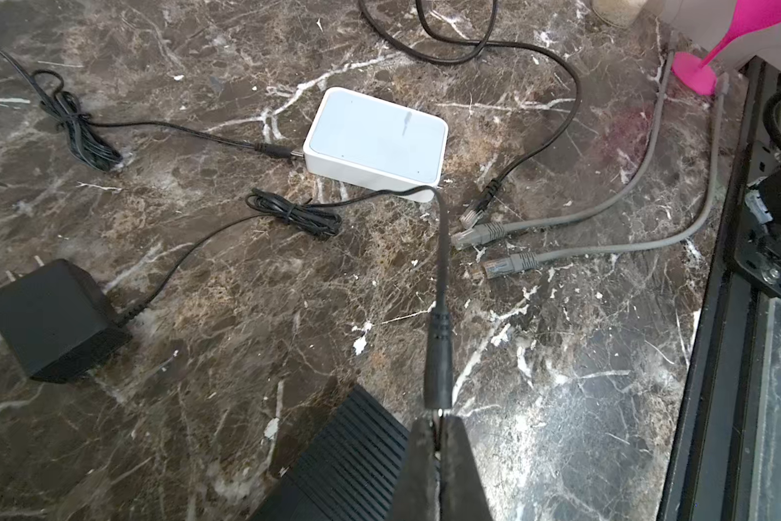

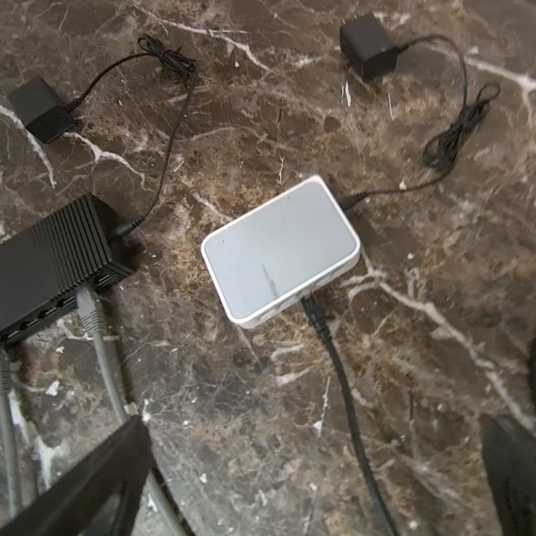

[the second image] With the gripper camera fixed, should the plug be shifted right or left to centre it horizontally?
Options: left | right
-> left
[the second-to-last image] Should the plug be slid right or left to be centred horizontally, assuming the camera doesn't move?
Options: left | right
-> right
